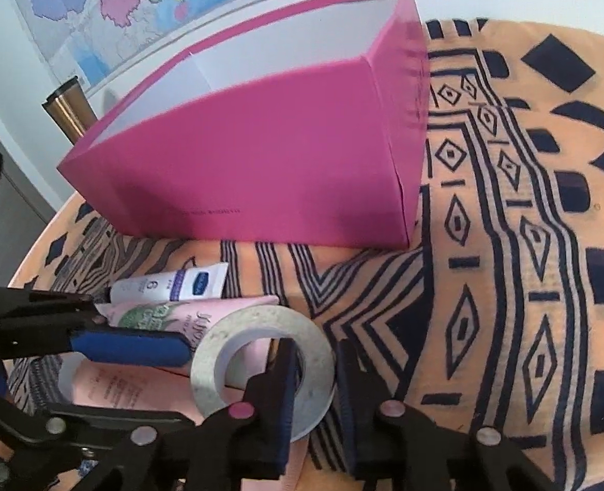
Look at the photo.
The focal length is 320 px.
Question: Depth reading at the pink tube at (131, 384)?
Answer: 136 millimetres

Question: what depth is the tape roll at
Answer: 126 millimetres

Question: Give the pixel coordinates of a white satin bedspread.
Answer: can't see any white satin bedspread

